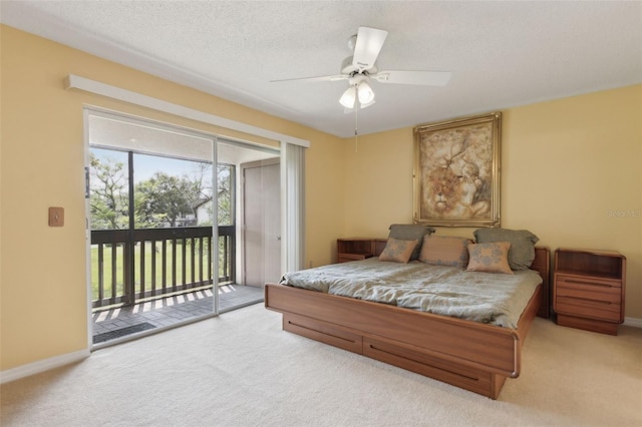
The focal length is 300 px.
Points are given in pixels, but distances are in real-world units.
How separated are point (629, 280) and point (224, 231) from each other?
14.9 ft

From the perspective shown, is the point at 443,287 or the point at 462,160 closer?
the point at 443,287

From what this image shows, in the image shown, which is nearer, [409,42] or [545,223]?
[409,42]

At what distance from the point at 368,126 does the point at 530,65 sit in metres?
2.23

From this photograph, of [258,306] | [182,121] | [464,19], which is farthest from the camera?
[258,306]

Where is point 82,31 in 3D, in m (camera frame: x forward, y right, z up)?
(2.20, -1.72, 1.31)

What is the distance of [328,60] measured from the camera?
8.54 feet

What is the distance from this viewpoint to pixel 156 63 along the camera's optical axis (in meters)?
2.64

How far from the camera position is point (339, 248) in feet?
16.0

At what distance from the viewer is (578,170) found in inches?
131

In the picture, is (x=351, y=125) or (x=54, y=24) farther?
(x=351, y=125)

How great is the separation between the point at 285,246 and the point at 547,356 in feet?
9.76

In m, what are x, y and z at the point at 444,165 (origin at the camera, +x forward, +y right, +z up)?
(4.15, 1.69, 0.65)

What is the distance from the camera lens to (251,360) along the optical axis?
7.84ft

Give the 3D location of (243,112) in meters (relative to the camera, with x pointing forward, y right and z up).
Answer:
(3.62, -0.93, 1.20)

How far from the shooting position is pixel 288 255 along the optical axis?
13.7 feet

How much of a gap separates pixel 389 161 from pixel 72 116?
3.82m

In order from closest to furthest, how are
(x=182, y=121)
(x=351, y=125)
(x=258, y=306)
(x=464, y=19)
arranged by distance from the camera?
(x=464, y=19), (x=182, y=121), (x=258, y=306), (x=351, y=125)

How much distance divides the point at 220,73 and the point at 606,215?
4.16m

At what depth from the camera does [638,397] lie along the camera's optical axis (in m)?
1.88

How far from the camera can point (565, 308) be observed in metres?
3.03

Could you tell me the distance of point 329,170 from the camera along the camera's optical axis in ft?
16.2

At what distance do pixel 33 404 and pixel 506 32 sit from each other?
13.0 feet
